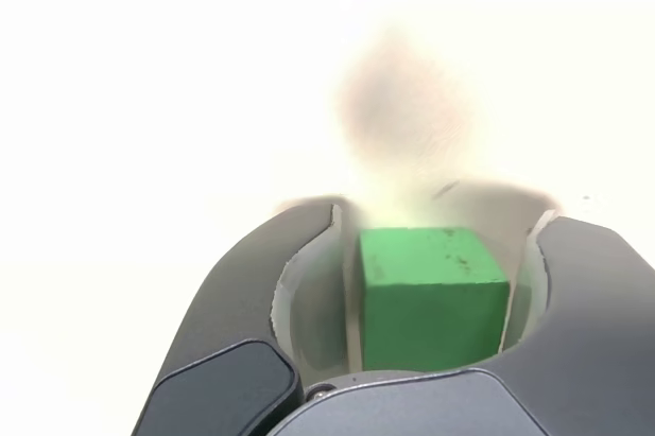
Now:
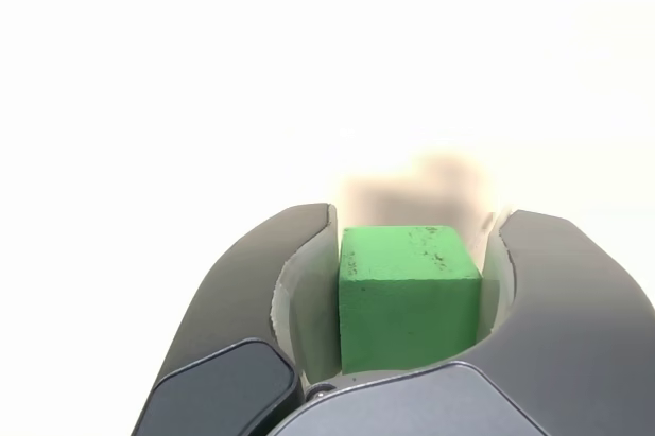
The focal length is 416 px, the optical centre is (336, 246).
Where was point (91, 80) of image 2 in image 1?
out of view
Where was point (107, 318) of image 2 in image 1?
out of view
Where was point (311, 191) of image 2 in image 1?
hidden
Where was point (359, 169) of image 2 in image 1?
hidden
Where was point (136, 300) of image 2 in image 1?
out of view
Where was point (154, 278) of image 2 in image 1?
out of view
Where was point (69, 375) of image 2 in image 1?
out of view
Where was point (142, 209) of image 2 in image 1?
out of view
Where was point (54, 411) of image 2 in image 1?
out of view
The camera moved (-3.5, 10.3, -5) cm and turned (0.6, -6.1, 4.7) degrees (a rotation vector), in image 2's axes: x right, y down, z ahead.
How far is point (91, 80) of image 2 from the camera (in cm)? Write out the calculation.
In image 1: out of view, so can't triangulate
Estimated depth ≈ 21.8 cm
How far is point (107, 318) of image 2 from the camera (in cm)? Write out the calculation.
In image 1: out of view, so can't triangulate
Estimated depth ≈ 28.0 cm
